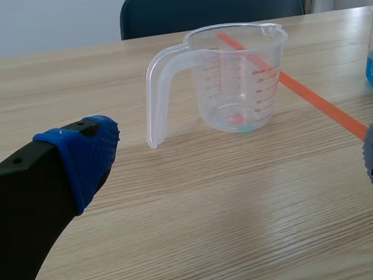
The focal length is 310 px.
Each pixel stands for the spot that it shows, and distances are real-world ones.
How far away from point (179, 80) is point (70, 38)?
1291mm

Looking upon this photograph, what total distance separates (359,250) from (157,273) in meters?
0.121

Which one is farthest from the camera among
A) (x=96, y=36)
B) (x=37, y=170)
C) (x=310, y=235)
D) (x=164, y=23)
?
(x=96, y=36)

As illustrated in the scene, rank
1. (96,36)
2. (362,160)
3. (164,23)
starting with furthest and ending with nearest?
(96,36) → (164,23) → (362,160)

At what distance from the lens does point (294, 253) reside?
0.180 m

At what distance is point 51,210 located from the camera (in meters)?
0.084

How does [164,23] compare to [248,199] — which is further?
[164,23]

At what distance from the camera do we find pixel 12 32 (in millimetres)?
1418

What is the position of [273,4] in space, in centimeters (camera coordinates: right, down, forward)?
(20.4, -31.8, 69.6)

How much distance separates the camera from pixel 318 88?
36.3cm

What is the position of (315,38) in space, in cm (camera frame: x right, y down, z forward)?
(23.2, -18.3, 53.2)

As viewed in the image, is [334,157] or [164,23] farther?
[164,23]

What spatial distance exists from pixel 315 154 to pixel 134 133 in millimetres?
174

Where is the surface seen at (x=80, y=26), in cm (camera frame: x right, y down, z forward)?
(-50.8, -54.5, 150.7)

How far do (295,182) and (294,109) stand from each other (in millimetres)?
120

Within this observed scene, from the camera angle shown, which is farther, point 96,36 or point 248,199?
point 96,36

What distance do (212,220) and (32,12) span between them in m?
1.522

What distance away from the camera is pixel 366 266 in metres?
0.167

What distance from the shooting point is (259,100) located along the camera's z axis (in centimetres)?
27.6

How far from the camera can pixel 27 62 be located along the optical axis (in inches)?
21.89

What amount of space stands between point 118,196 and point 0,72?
40.9 centimetres

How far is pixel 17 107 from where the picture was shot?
395 millimetres

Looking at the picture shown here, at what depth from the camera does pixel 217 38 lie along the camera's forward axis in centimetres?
29.5
